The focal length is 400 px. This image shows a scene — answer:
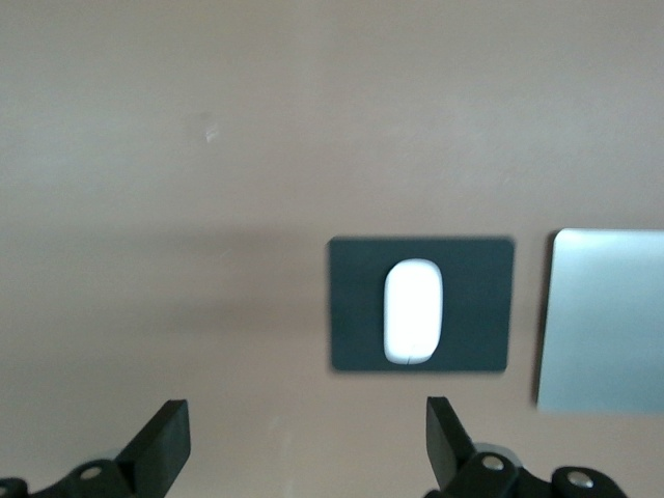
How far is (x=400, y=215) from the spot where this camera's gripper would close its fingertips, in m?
0.30

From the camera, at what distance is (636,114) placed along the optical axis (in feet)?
1.33

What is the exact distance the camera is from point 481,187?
42.5 cm

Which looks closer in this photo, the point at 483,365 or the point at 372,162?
the point at 372,162

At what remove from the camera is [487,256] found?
0.44 meters

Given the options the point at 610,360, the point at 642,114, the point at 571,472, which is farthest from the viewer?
the point at 610,360

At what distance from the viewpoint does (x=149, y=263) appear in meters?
0.45

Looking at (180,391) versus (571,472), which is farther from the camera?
(180,391)

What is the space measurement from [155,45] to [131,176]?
5.40 inches

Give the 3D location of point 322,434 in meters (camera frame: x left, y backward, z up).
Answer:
(0.016, -0.482, -0.217)

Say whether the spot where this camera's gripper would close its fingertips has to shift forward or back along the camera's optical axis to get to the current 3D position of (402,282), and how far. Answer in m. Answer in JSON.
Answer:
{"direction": "forward", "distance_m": 0.275}

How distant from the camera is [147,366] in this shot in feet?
1.55

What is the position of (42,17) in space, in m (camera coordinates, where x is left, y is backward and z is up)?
(0.295, -0.403, 0.238)

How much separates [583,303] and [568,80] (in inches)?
9.31

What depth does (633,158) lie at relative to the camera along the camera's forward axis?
0.41 m

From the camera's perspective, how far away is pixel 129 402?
1.577 ft

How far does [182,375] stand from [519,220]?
1.381 ft

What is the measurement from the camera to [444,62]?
40.2 centimetres

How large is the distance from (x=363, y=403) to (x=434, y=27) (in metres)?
0.41

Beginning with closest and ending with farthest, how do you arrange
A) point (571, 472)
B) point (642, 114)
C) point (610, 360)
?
point (571, 472) < point (642, 114) < point (610, 360)

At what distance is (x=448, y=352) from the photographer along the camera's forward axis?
1.507 feet

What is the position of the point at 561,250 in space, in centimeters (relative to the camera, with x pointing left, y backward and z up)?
(-24.4, -43.1, 0.3)

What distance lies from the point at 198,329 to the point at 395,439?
268 mm

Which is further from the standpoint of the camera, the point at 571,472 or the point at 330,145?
the point at 330,145

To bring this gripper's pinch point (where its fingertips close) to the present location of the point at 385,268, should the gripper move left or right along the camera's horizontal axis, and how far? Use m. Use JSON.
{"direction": "right", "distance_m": 0.066}

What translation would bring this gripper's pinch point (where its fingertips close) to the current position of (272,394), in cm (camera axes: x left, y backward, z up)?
(6.4, -31.0, -10.5)

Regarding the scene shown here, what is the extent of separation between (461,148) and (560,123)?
0.10 meters
